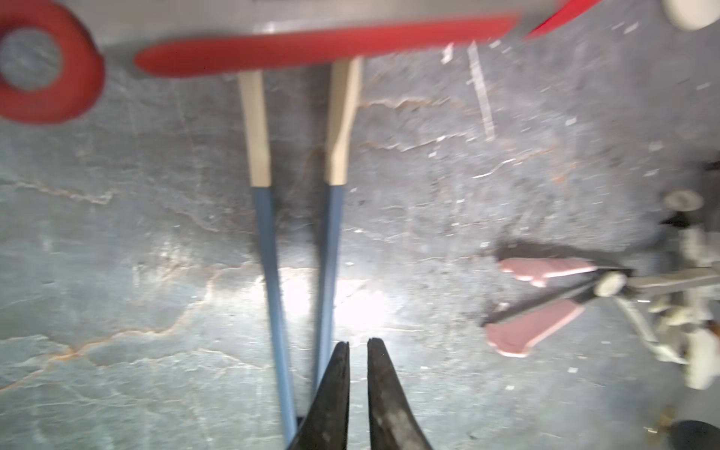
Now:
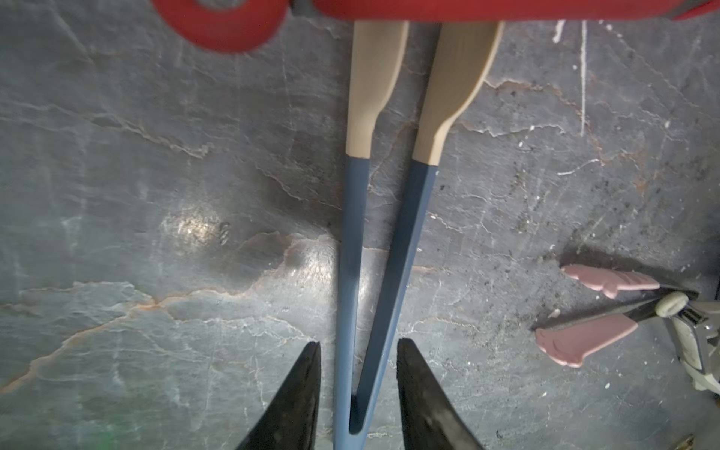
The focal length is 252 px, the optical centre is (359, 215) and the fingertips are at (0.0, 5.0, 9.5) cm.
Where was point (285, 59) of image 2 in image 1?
[181, 104]
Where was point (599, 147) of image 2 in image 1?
[510, 148]
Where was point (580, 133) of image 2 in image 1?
[488, 138]
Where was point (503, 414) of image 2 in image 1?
[471, 414]
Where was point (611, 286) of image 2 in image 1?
[539, 275]
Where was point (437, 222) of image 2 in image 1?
[363, 236]
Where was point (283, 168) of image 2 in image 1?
[194, 203]
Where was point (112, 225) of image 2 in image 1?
[16, 279]
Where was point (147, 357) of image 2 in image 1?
[70, 409]
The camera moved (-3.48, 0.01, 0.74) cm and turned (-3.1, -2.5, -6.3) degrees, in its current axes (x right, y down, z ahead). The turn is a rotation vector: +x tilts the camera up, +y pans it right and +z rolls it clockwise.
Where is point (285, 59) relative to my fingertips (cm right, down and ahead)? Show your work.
In image 1: (181, 104)
Lens distortion: small
Without the rotation = (181, 104) rotated by (3.1, 2.5, 6.3) degrees = (206, 72)
Shift in x = 206 - 285 = -79 px
Pixels from centre = 206 - 359 = -153 px
Depth = (focal length * move right - pixels from centre * move ahead) / shift = (252 * (-3.48) - (-153) * 0.74) / (-79) = (-876.96 - (-113.22)) / (-79) = -763.74 / (-79) = 9.7 cm
Right of the camera ~ -2.8 cm
Down from the camera ~ -5.6 cm
Offset = (right, down, depth) - fingertips = (-2.8, -5.6, 9.7) - (0.0, 5.0, 9.5) = (-2.8, -10.6, 0.2) cm
Would the fingertips close on that exact spot? no
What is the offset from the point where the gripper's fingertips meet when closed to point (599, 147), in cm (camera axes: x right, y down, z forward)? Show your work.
In image 1: (510, 148)
Lens distortion: small
Without the rotation = (510, 148) rotated by (3.1, 2.5, 6.3) degrees = (535, 150)
Shift in x = 535 - 599 = -64 px
Pixels from centre = 535 - 359 = 176 px
Depth = (focal length * move right - pixels from centre * move ahead) / shift = (252 * (-3.48) - 176 * 0.74) / (-64) = (-876.96 - 130.24) / (-64) = -1007.2 / (-64) = 15.7 cm
Right of the camera ~ 15.0 cm
Down from the camera ~ -4.0 cm
Offset = (right, down, depth) - fingertips = (15.0, -4.0, 15.7) - (0.0, 5.0, 9.5) = (15.0, -9.0, 6.2) cm
Would the fingertips close on that exact spot? no
